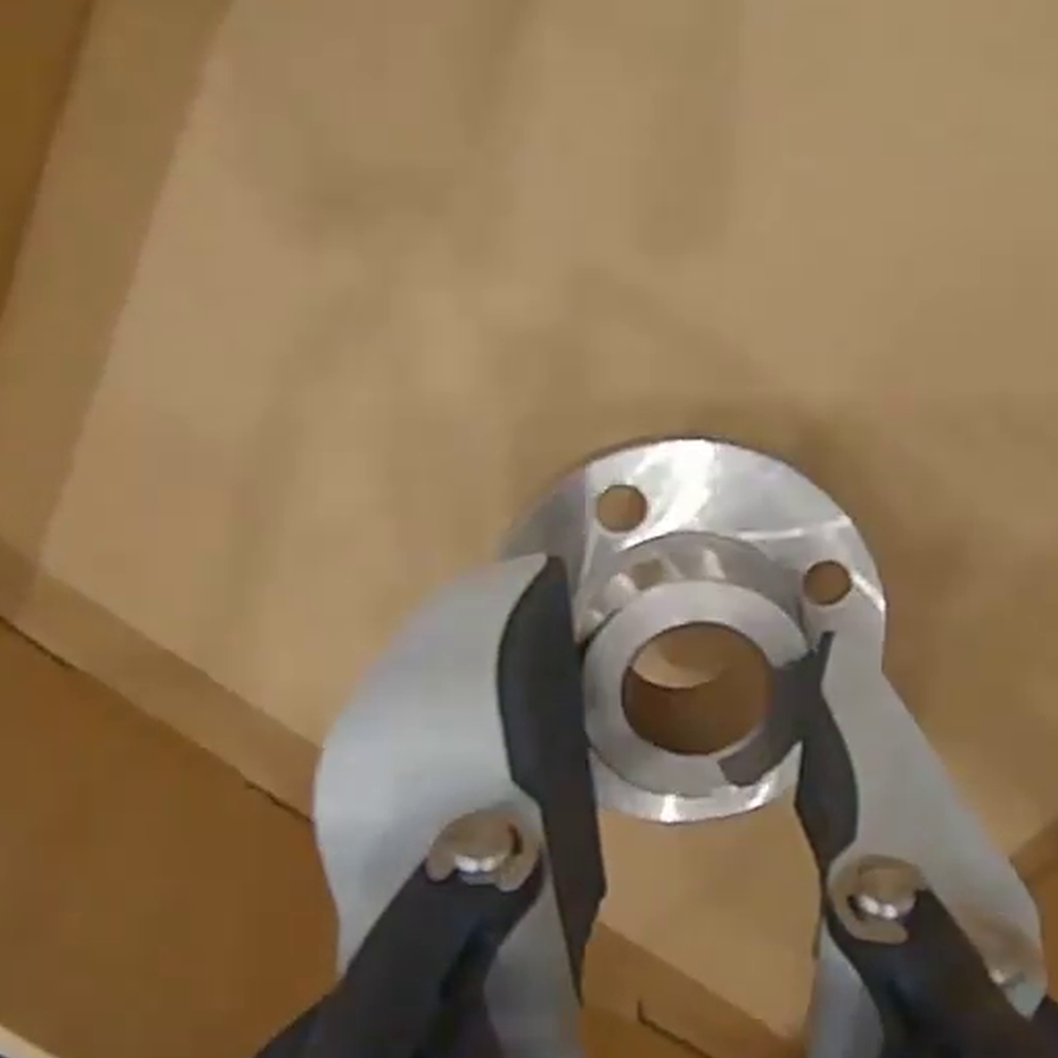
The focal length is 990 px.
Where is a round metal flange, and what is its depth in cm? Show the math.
Position in the image: (701, 547)
Edge pixels: (645, 442), (780, 795)
Size in the image = √((780 - 645)² + (795 - 442)²) = 378 px
Real size ≈ 5.4 cm
Distance from the camera = focal length · real size / size in the image = 990 · 5.4 / 378 = 14.1 cm
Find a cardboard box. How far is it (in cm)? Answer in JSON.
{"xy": [25, 132], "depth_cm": 13.4}
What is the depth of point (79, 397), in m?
0.160
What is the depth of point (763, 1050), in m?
0.201
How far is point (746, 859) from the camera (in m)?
0.181
